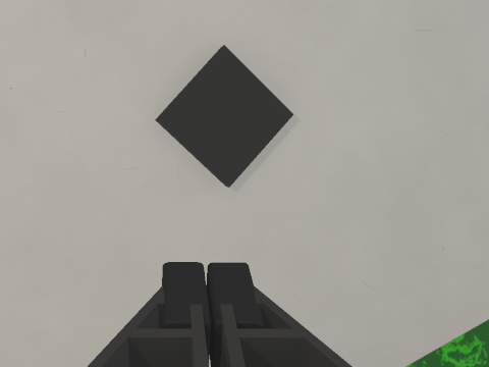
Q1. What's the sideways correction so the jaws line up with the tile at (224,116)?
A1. Right: 3.1 cm

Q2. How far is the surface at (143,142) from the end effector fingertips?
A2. Around 24.1 cm

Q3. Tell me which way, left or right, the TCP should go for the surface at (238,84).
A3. Right

